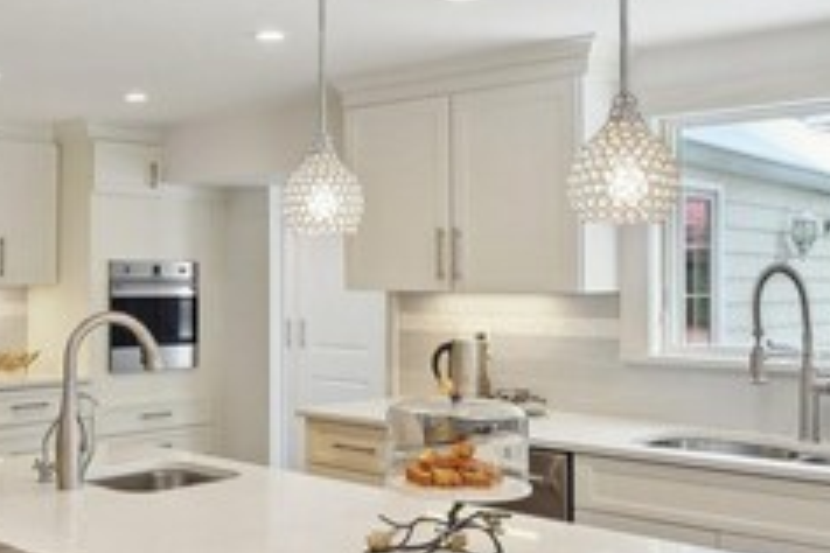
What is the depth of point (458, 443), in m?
2.15
